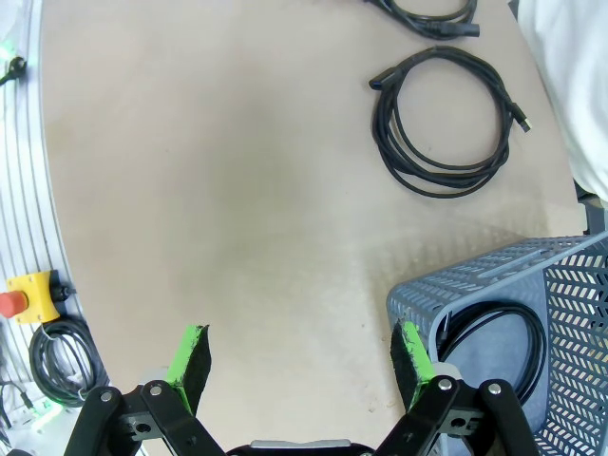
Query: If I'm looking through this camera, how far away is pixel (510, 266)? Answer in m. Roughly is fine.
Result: 0.24 meters
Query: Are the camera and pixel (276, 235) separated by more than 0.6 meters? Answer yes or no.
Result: no
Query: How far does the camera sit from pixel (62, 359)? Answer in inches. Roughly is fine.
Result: 17 inches
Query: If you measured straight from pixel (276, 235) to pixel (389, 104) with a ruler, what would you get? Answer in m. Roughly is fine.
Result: 0.17 meters
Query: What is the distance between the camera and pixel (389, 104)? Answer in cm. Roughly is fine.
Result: 31 centimeters
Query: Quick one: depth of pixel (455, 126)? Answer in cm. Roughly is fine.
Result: 33 centimeters
